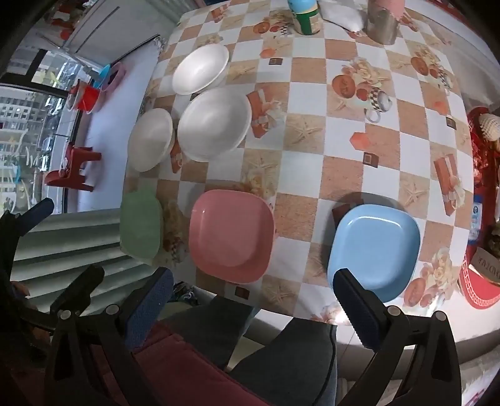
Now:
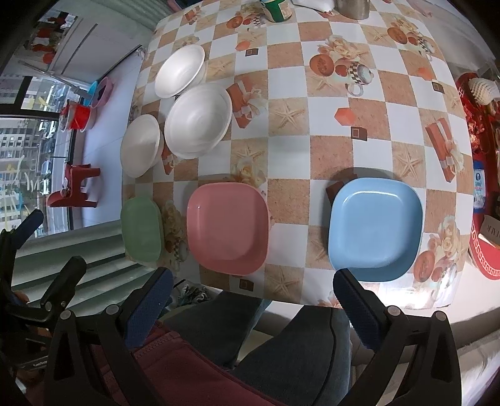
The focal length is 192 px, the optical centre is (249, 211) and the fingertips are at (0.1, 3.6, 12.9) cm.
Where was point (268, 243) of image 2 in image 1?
[270, 256]
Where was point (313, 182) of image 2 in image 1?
[320, 202]
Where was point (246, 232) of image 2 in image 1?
[248, 242]
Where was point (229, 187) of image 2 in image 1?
[237, 195]
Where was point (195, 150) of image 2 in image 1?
[206, 152]
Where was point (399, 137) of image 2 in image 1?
[407, 167]
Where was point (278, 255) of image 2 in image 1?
[277, 268]
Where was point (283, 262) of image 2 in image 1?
[282, 275]
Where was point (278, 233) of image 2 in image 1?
[280, 246]
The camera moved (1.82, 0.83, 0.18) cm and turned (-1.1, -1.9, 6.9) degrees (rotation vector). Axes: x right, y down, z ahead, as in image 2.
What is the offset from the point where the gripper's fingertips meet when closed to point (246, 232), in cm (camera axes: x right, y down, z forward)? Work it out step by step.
Same point in image 1: (248, 242)
Lens distortion: small
Without the rotation = (248, 242) rotated by (1.1, 1.9, -6.9) degrees = (258, 238)
Disparity in x = 258 - 246 = 12 px
Pixels from centre = 258 - 249 = 9 px
Depth = (focal length · move right - pixels from centre · move ahead) / disparity = (192 · 1.82 - 9 · 0.18) / 12 = (349.44 - 1.62) / 12 = 347.82 / 12 = 29.0 cm
Right of the camera = (x - centre x) · depth / focal length = (246 - 249) · 29.0 / 192 = -0.5 cm
Down from the camera = (y - centre y) · depth / focal length = (232 - 211) · 29.0 / 192 = 3.2 cm
From the fingertips = (right, down, depth) - fingertips = (-0.5, 3.2, 29.0) - (0.1, 3.6, 12.9) = (-0.6, -0.4, 16.1) cm
Would closing now pinch that exact spot? no
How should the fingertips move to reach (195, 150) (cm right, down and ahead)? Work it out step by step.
Same point in image 1: (206, 152)
Lens distortion: too large to triangulate
Depth ≈ 28.7 cm
Right of the camera ≈ -8.7 cm
Down from the camera ≈ -9.8 cm
From the fingertips = (right, down, depth) - fingertips = (-8.7, -9.8, 28.7) - (0.1, 3.6, 12.9) = (-8.8, -13.4, 15.8) cm
Would closing now pinch that exact spot? no
